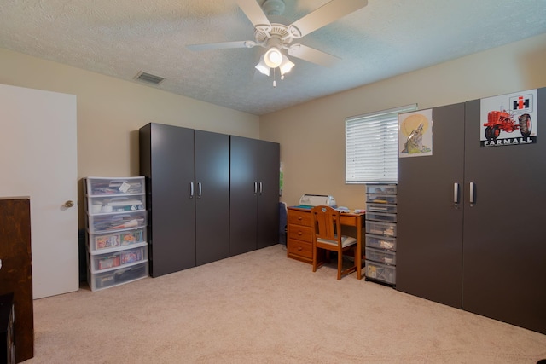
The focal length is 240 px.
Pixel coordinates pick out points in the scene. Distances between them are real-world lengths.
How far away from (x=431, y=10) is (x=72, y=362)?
366cm

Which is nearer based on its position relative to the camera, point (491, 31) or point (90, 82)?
point (491, 31)

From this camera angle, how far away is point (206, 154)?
3520 mm

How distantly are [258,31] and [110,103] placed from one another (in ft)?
8.11

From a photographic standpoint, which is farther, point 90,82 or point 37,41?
point 90,82

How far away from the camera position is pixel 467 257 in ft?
7.24

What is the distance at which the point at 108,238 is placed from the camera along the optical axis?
2783 millimetres

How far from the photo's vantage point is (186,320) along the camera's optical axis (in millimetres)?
2084

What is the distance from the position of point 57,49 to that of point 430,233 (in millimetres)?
4250

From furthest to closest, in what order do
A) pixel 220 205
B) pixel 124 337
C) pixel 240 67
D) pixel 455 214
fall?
1. pixel 220 205
2. pixel 240 67
3. pixel 455 214
4. pixel 124 337

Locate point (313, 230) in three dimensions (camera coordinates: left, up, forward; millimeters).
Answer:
(-545, -654, 3217)

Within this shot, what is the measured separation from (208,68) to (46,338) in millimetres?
2924

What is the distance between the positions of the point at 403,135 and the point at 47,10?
11.1ft

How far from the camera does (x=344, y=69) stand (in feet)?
9.52

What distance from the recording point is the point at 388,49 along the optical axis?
247 centimetres

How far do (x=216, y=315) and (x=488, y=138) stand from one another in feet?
9.46

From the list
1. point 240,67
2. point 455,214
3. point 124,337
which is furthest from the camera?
point 240,67

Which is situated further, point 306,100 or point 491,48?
point 306,100

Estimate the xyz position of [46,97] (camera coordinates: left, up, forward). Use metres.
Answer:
(2.31, 0.86, 2.44)

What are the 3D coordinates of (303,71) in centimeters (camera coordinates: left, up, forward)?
(-37, 136, 293)

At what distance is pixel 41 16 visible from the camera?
1.96 meters

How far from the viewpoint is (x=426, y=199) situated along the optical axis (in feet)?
8.04

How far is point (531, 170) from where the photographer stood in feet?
6.31
